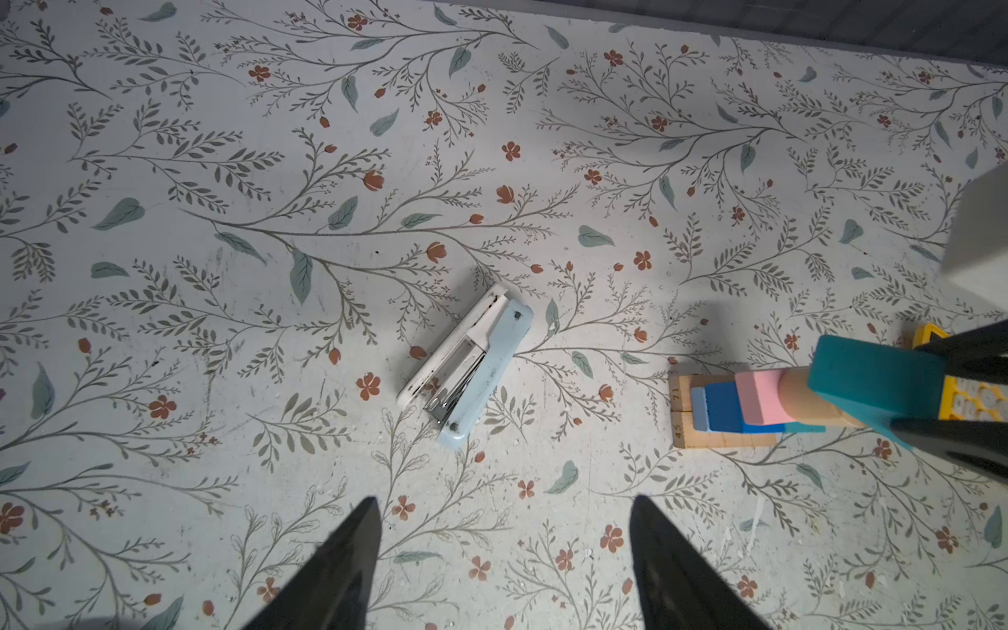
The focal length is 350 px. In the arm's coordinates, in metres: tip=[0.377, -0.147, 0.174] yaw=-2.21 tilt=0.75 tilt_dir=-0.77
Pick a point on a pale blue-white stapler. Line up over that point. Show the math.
Pale blue-white stapler: pixel (465, 362)
Spot straight below the gripper: (472, 460)
Error right in the picture ≈ -0.006 m
Error up in the picture ≈ 0.060 m
Picture right, in the arm's axes = (cos(yaw), sin(yaw)) = (cos(-2.21), sin(-2.21)) = (-0.597, -0.803)
Picture up, in the arm's axes = (-sin(yaw), cos(yaw)) = (0.803, -0.597)
Move = error right × picture right + error up × picture up = -0.006 × (-0.597, -0.803) + 0.060 × (0.803, -0.597) = (0.052, -0.031) m
Goal = tip + move = (0.377, -0.147) + (0.052, -0.031) = (0.429, -0.178) m
Length of the move = √(0.052² + (-0.031)²) = 0.061 m
Lined up already (within 0.02 m)? 0.061 ≥ 0.02, so no
